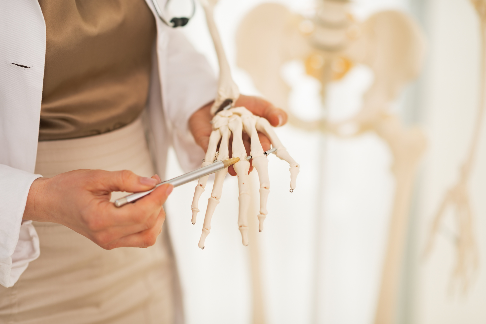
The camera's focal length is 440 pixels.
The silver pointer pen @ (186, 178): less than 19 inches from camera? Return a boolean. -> True
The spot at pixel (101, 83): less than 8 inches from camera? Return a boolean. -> False
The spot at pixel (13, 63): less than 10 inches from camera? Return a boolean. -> False
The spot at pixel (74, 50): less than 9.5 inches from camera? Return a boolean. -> False
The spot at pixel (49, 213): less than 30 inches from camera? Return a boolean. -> True
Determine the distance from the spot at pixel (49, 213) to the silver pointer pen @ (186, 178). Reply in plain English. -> Roughly 4.6 inches.
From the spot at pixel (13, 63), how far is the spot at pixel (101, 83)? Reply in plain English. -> About 4.0 inches.
